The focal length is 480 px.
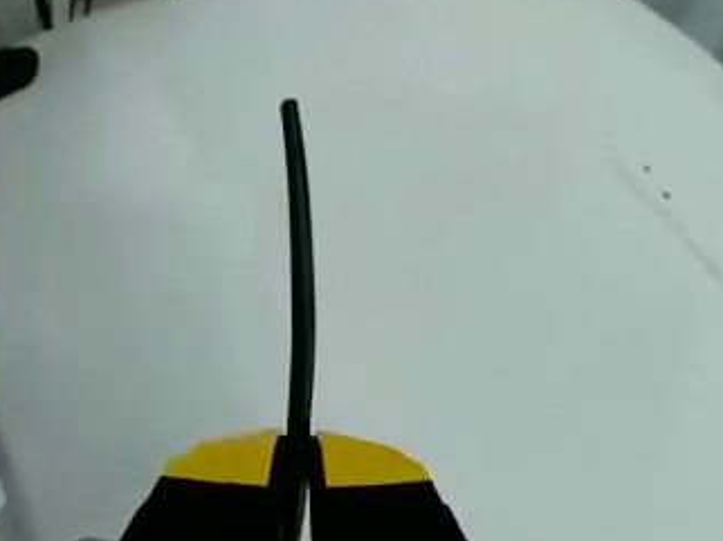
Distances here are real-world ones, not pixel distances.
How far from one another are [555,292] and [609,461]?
0.118 metres

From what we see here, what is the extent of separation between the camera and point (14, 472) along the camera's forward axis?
0.582ft

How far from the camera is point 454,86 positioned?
412 mm

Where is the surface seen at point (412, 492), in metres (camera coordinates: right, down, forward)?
(0.010, 0.041, 0.081)

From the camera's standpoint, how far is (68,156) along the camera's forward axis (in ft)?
0.959

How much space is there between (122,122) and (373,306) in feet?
0.772

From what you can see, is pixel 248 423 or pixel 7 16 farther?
pixel 7 16

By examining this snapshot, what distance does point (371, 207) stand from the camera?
31.4 cm

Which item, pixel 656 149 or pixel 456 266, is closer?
pixel 456 266

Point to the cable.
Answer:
(299, 274)

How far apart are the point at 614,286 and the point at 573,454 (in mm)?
132

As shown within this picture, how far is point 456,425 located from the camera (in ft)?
0.798

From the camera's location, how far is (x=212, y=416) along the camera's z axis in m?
0.222

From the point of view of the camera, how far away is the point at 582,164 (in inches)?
15.16

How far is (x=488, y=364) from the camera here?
10.48 inches

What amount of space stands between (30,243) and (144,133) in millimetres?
122

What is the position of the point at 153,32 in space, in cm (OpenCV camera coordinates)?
(-20.0, -23.3, 39.3)

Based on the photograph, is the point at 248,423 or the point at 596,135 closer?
the point at 248,423
